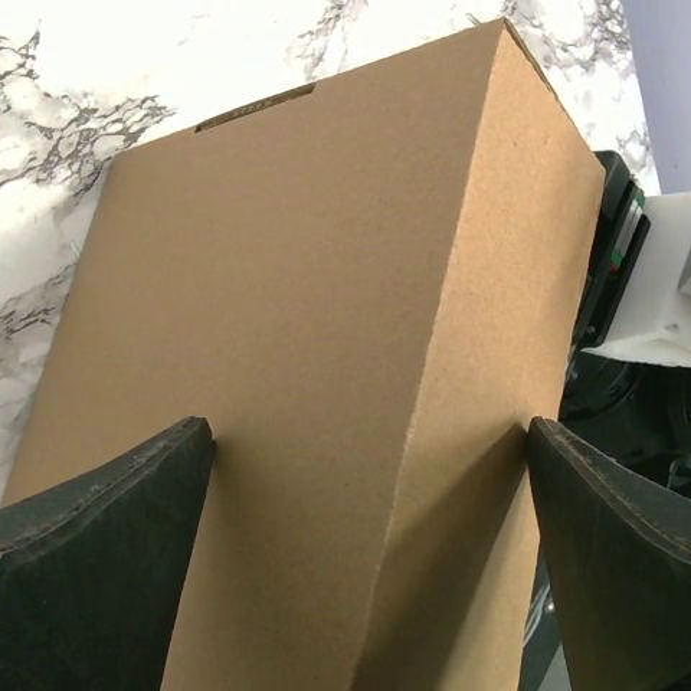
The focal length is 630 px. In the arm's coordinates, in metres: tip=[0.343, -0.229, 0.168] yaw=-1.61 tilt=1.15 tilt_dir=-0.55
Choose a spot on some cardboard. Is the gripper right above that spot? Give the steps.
Cardboard: at (326, 291)
Where the gripper would land: (367, 431)
Gap right in the picture ≈ -0.012 m
Gap up in the picture ≈ 0.033 m
Picture right, in the arm's axes = (cos(yaw), sin(yaw)) = (cos(-1.61), sin(-1.61)) = (-0.039, -0.999)
Picture up, in the arm's axes = (-sin(yaw), cos(yaw)) = (0.999, -0.039)
Move = gap right × picture right + gap up × picture up = -0.012 × (-0.039, -0.999) + 0.033 × (0.999, -0.039) = (0.033, 0.011) m
Goal = tip + move = (0.343, -0.229) + (0.033, 0.011) = (0.376, -0.218) m
Distance to move = √(0.033² + 0.011²) = 0.035 m
Lined up (within 0.02 m)? 0.035 ≥ 0.02, so no
